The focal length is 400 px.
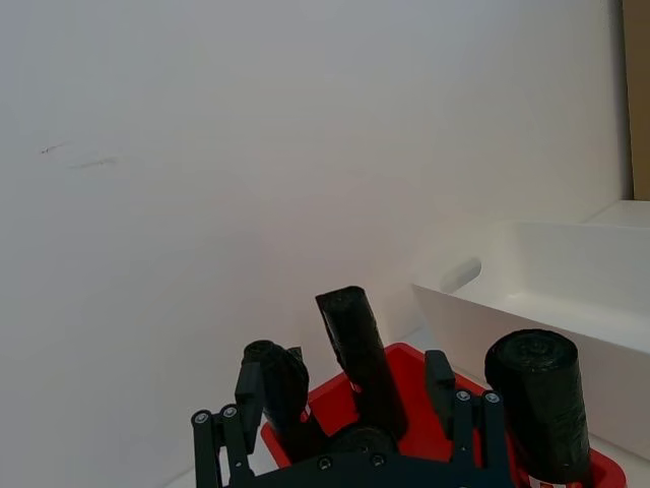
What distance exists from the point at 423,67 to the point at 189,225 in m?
0.363

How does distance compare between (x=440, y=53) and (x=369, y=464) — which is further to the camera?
(x=440, y=53)

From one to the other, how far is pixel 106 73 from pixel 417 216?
404 mm

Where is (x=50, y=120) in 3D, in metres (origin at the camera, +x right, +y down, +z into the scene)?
(-0.251, -0.107, 0.360)

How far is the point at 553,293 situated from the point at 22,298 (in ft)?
2.013

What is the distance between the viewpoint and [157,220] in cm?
41.1

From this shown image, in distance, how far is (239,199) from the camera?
44.6cm

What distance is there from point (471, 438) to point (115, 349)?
14.90 inches

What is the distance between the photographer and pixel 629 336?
0.451 metres

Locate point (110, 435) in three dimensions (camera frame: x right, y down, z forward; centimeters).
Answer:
(-22.7, 20.7, 41.5)

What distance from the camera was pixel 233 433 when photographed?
0.150 m

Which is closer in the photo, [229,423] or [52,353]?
[229,423]

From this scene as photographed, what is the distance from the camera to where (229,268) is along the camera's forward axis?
451 millimetres

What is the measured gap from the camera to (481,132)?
59.4cm

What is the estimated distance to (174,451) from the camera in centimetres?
44.8

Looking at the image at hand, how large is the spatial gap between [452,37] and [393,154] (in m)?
0.186

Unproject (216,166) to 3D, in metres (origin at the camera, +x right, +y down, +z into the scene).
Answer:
(-0.118, -0.077, 0.431)

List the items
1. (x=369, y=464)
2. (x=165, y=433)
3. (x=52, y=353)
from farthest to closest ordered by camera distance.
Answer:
(x=165, y=433)
(x=52, y=353)
(x=369, y=464)

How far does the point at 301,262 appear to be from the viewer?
0.490 meters

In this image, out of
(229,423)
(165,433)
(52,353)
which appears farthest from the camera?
(165,433)

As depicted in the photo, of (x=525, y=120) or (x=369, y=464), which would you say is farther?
(x=525, y=120)

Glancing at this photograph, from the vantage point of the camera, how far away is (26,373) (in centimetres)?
37.5

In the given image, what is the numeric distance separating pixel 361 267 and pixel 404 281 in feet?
0.254
